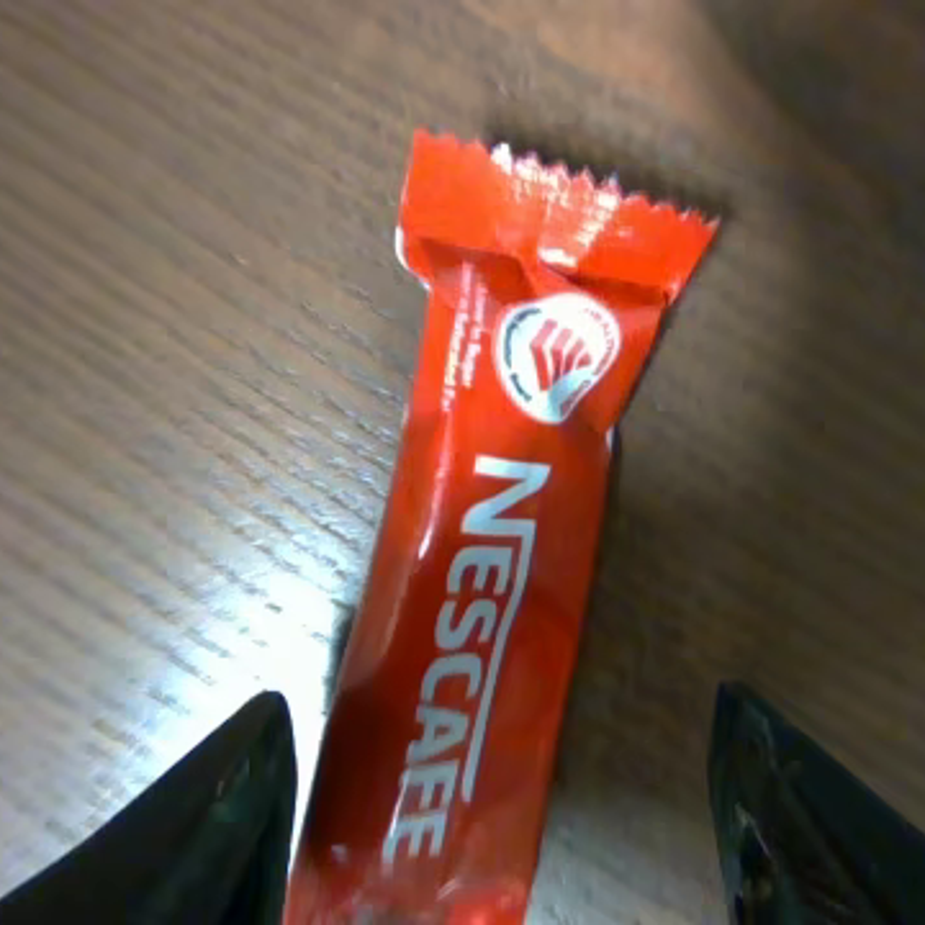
The hand-frame displacement from the fingertips to the wrapper near <551, 258> is 0.7 centimeters to the right, 5.3 centimeters up and 2.0 centimeters forward.
